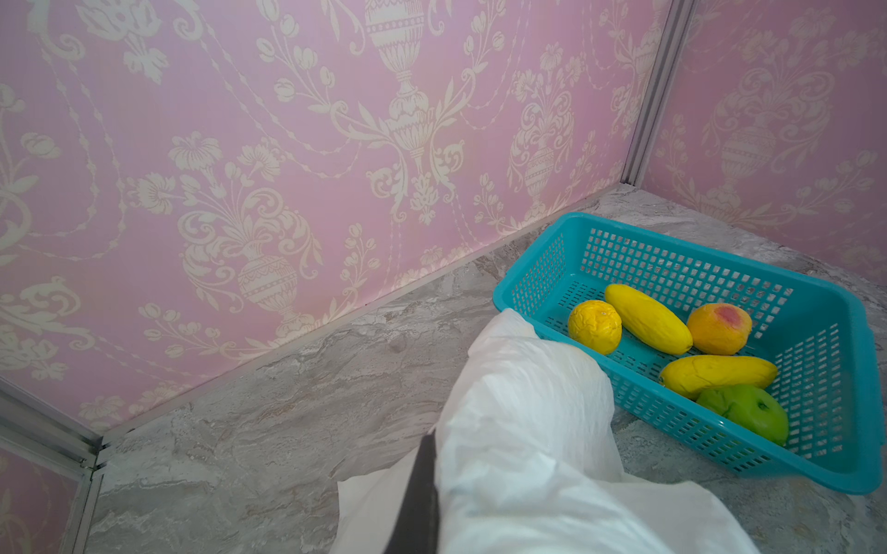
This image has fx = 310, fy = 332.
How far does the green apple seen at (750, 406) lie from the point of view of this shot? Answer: 32.7 cm
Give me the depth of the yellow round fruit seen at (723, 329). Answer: 42.1 cm
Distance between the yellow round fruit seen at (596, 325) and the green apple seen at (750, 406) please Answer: 16.7 cm
